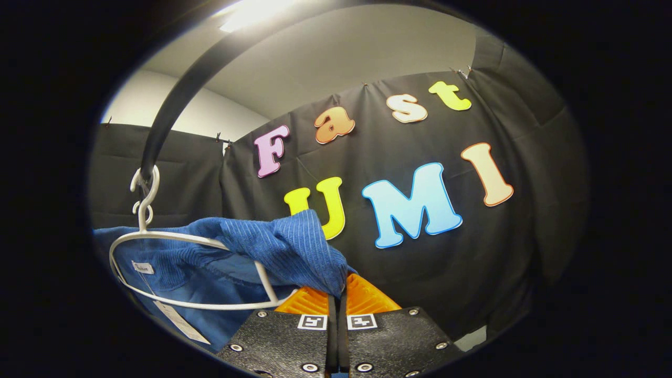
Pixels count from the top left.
Between pixel <211, 121> and pixel <355, 147>, the one more in the foreground is pixel <355, 147>.
Depth comparison of pixel <267, 101> and pixel <437, 205>: the farther is pixel <267, 101>.
Looking at pixel <369, 271> and pixel <452, 219>, what sits nearer the lens is pixel <452, 219>.
Seen from the camera, pixel <323, 312> lies at a depth of 2.8 inches.
